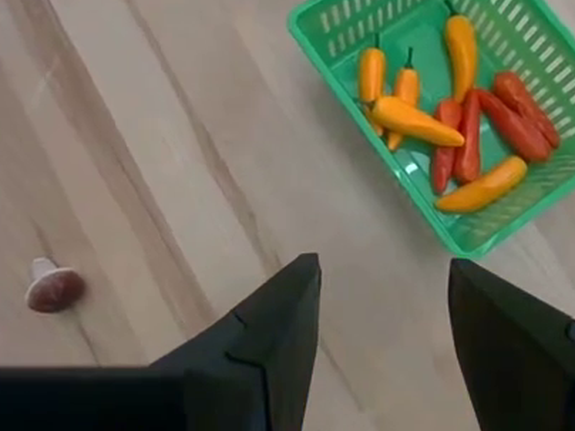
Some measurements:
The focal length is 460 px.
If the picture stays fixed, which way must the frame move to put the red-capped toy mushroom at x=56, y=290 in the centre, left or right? left
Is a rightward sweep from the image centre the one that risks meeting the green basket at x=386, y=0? yes
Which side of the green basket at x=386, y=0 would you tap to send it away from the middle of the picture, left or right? left
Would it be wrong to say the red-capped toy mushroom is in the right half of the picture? yes
